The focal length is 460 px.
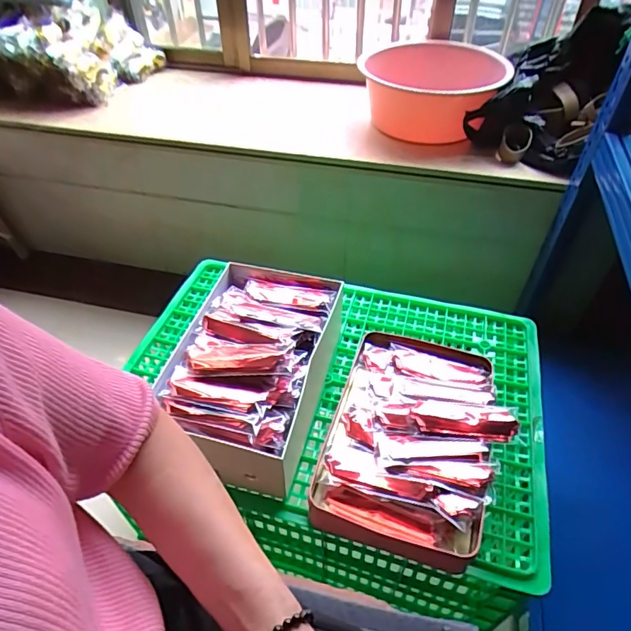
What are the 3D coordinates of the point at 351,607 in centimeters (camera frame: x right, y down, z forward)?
(3.5, 27.6, 43.5)

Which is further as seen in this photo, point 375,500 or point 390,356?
point 390,356

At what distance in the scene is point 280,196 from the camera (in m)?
1.20

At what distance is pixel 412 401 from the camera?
0.62 meters

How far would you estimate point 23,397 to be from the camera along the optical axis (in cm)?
23.7

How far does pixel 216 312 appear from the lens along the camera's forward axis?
0.70m

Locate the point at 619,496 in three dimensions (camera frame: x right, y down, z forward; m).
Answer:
(0.614, 0.365, 0.929)

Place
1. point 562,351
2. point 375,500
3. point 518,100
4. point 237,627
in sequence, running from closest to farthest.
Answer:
point 237,627 < point 375,500 < point 518,100 < point 562,351

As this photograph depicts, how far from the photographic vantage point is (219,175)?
1236 mm

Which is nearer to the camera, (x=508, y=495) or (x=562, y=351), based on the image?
(x=508, y=495)

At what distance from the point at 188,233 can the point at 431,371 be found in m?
1.01

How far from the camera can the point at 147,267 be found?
1565 millimetres

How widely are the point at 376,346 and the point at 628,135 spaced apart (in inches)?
22.95

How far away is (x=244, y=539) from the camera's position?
1.035 ft

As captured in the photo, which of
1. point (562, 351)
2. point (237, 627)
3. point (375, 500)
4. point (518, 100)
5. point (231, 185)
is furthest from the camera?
point (231, 185)

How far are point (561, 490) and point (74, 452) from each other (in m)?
1.01

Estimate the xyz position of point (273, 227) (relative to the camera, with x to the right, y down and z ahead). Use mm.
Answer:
(-120, -250, 1306)

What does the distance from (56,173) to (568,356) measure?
1.57 meters

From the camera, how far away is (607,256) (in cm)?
97.3

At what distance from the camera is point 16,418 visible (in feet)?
0.75

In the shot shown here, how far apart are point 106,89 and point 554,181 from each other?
52.20 inches

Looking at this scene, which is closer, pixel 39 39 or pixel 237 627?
pixel 237 627

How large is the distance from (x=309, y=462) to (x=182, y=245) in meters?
1.01
